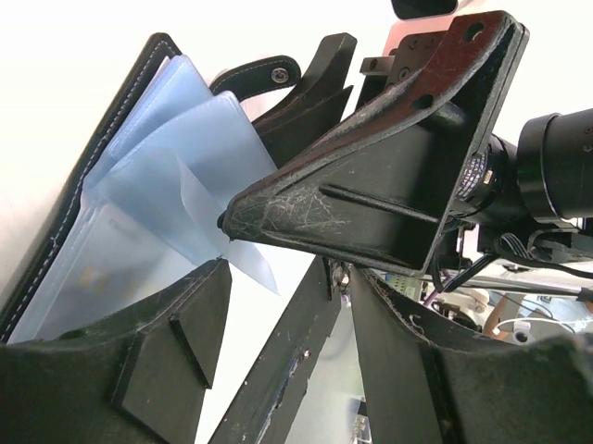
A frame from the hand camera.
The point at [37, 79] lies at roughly 11 cm from the camera.
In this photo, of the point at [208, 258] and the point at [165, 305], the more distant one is the point at [208, 258].
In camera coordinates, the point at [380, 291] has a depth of 10 cm.
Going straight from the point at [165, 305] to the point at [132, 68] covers 10 cm.
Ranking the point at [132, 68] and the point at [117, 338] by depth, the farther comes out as the point at [132, 68].
